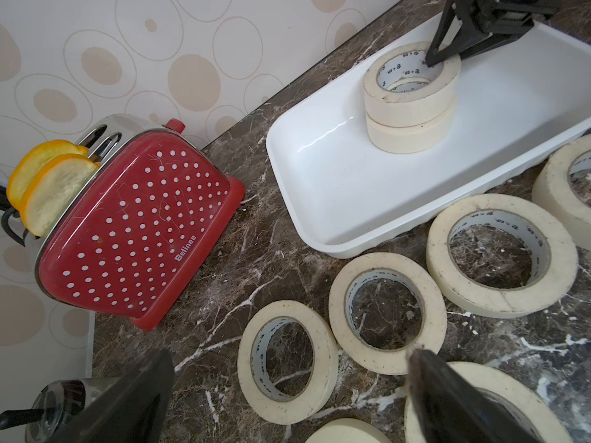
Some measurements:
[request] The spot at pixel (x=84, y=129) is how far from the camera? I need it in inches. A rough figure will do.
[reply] ~19 inches
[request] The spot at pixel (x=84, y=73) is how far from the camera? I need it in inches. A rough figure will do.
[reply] ~17 inches
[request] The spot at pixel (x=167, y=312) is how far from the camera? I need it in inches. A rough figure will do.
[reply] ~16 inches
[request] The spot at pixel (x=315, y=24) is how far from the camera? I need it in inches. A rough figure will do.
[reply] ~21 inches
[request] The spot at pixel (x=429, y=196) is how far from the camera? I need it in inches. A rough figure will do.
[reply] ~13 inches
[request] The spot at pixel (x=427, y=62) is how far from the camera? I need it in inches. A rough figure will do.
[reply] ~13 inches
